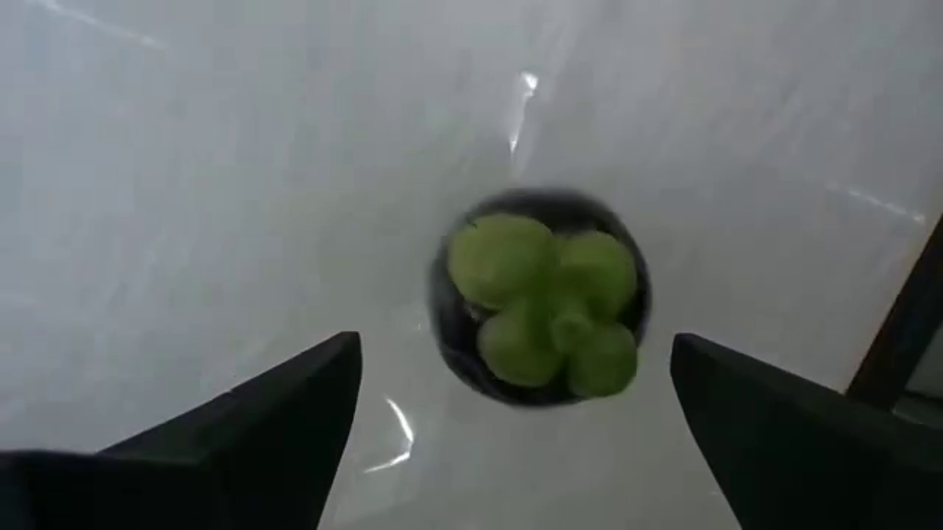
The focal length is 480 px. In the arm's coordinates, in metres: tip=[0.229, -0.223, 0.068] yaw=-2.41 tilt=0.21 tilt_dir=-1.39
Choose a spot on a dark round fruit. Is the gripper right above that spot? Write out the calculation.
Dark round fruit: pixel (538, 312)
Going straight down, the gripper lands at: (503, 324)
Offset right in the picture ≈ 0.010 m
Offset up in the picture ≈ 0.003 m
Picture right, in the arm's axes = (cos(yaw), sin(yaw)) = (cos(-2.41), sin(-2.41)) = (-0.744, -0.668)
Picture up, in the arm's axes = (-sin(yaw), cos(yaw)) = (0.668, -0.744)
Move = offset right × picture right + offset up × picture up = 0.010 × (-0.744, -0.668) + 0.003 × (0.668, -0.744) = (-0.005, -0.009) m
Goal = tip + move = (0.229, -0.223) + (-0.005, -0.009) = (0.224, -0.232) m
Distance to move = √((-0.005)² + (-0.009)²) = 0.010 m
Lined up (within 0.02 m)? 0.010 < 0.02, so yes
